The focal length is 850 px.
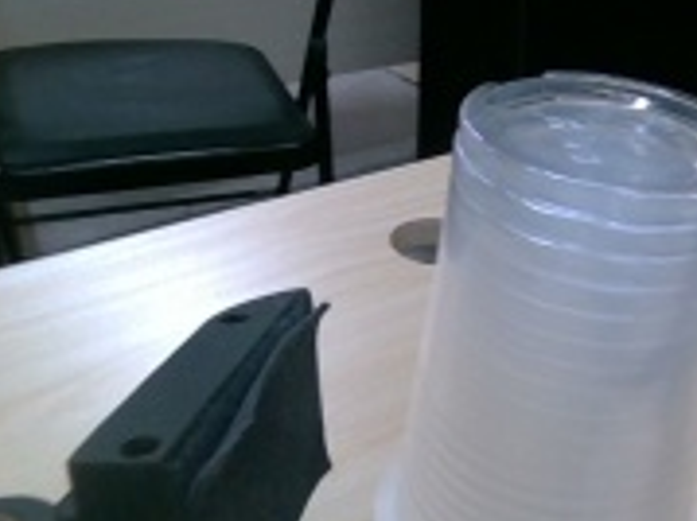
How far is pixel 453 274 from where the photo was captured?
136 mm

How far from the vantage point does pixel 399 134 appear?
1862mm

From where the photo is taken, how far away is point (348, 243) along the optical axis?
0.46m

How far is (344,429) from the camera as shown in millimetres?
342

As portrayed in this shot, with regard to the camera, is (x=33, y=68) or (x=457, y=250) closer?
(x=457, y=250)

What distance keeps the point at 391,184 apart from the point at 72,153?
2.146 feet

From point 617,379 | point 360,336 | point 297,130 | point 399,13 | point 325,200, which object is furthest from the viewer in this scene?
point 399,13

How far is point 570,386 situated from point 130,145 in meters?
1.02

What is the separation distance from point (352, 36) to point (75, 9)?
0.57m

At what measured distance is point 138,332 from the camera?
1.298 ft

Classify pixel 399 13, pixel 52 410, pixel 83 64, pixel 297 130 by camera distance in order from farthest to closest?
pixel 399 13 → pixel 83 64 → pixel 297 130 → pixel 52 410

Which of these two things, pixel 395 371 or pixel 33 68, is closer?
pixel 395 371

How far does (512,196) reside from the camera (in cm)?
12.2

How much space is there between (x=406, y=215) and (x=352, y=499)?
21.2cm

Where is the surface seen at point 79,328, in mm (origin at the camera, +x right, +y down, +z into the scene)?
(-113, 30, 397)

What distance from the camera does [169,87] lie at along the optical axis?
4.014 feet

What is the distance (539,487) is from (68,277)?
33.3 cm

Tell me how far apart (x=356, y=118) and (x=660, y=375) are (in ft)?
5.79

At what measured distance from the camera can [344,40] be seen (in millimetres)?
1799

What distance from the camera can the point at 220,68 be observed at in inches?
50.69

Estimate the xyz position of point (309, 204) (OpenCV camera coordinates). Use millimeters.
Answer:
(-19, -32, 496)

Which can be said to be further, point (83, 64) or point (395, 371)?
point (83, 64)

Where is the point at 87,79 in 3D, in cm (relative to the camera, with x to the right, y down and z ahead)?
(-33.7, -24.1, 123.1)
